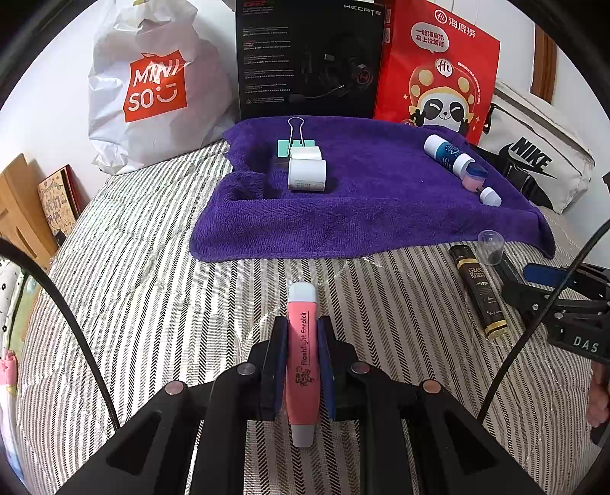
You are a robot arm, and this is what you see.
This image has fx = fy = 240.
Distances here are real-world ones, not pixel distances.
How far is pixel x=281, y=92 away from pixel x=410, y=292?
Approx. 12.3 inches.
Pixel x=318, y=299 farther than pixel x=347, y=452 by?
Approx. 2.3 inches.
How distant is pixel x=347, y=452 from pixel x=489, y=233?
Approx. 8.1 inches.
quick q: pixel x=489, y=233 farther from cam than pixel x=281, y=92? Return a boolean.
False
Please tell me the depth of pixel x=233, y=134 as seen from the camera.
Approx. 9.6 inches.
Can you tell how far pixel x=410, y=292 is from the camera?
Approx. 5.6 inches.
